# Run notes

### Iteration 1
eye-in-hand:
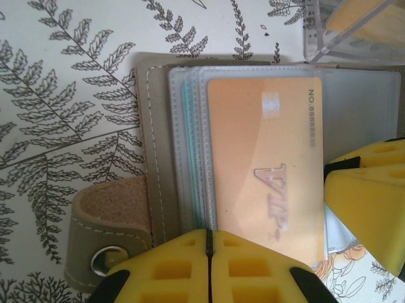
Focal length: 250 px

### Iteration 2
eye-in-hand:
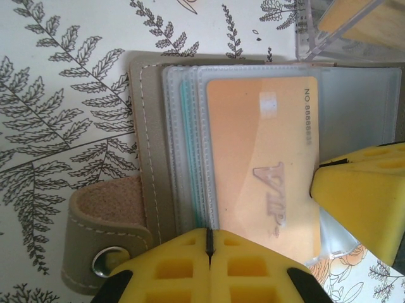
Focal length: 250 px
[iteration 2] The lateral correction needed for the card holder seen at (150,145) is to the left.
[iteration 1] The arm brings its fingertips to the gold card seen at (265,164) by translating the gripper 23 millimetres to the right, 24 millimetres up and 17 millimetres forward.
